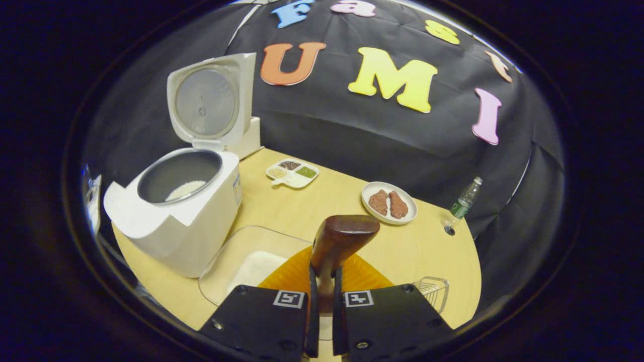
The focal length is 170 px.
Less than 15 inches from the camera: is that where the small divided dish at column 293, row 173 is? no
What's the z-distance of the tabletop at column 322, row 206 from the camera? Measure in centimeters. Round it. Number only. 45
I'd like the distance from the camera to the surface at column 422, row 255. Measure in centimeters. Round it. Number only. 33
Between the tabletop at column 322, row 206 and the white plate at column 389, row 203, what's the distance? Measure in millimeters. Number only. 231
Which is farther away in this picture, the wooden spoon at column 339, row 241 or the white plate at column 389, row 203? white plate
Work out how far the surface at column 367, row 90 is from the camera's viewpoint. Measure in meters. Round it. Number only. 0.55
